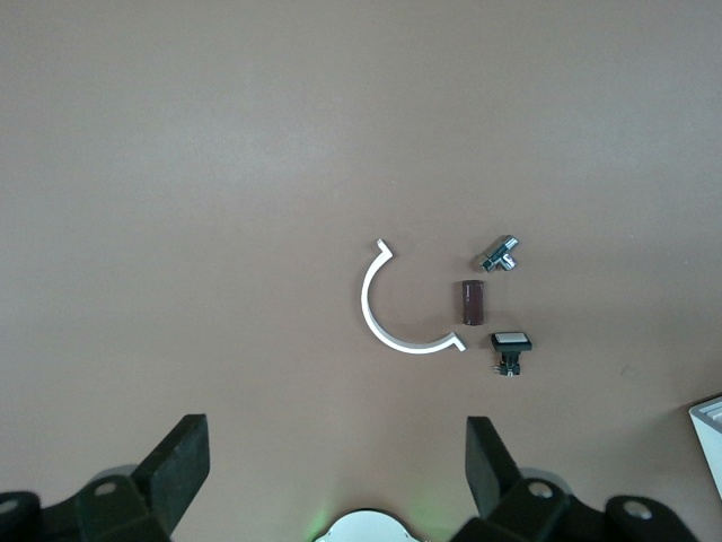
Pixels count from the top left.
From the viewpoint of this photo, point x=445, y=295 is 639 millimetres away.
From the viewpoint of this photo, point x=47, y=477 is 735 millimetres away.
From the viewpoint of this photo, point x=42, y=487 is 739 millimetres away.
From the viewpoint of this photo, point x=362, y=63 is 587 millimetres away.
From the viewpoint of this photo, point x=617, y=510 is 96 millimetres away.
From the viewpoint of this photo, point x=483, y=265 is 611 millimetres away.
